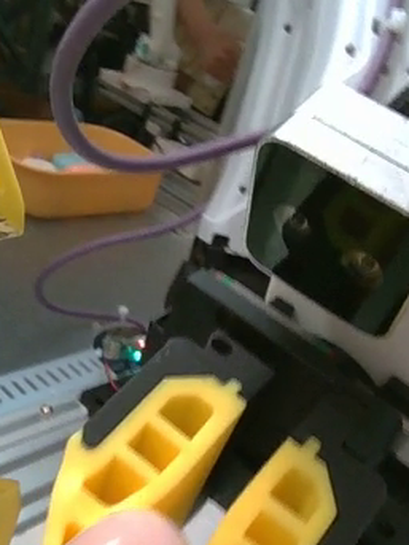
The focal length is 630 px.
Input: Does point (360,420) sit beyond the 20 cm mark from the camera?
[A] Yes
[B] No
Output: [B]
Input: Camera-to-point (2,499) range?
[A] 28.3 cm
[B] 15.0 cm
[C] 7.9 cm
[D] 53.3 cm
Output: [C]
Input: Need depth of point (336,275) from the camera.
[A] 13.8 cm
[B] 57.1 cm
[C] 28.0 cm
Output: [A]
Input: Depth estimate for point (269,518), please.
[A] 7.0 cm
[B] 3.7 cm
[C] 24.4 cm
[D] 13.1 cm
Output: [D]
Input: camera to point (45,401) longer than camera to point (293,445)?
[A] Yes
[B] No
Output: [A]
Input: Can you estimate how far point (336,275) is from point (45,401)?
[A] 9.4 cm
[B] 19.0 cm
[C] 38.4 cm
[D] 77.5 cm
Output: [C]
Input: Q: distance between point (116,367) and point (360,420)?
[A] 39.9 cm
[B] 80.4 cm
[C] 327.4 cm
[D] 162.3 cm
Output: [A]
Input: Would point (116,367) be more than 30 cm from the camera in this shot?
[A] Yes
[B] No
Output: [A]
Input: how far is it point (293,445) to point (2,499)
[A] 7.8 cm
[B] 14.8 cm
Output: [A]
